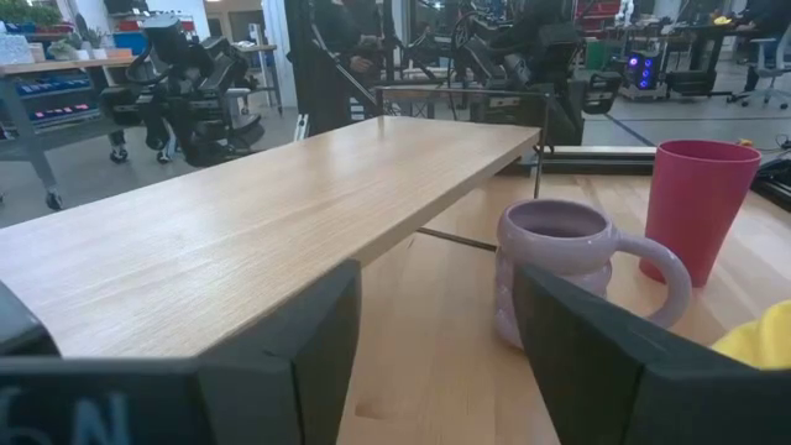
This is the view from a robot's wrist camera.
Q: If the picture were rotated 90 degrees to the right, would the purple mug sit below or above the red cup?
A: above
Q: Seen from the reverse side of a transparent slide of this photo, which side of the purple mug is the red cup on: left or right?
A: left
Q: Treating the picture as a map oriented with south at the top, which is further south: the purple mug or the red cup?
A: the red cup
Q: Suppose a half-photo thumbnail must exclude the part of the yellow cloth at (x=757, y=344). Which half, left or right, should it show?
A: left
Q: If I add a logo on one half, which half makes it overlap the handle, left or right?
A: right
